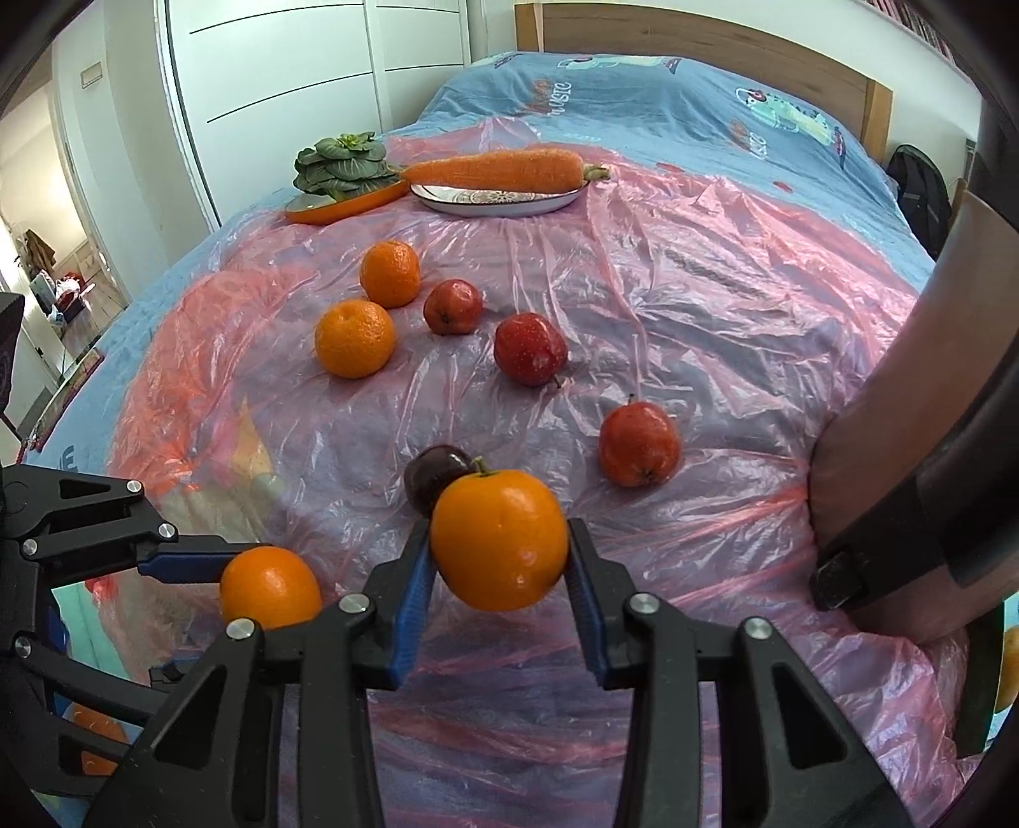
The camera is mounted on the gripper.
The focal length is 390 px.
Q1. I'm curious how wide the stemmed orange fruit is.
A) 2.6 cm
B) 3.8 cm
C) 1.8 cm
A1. B) 3.8 cm

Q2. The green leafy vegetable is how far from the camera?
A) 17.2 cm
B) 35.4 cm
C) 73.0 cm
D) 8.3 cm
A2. B) 35.4 cm

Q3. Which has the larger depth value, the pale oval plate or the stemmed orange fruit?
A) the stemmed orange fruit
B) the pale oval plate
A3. B) the pale oval plate

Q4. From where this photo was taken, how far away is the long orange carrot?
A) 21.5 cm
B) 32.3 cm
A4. B) 32.3 cm

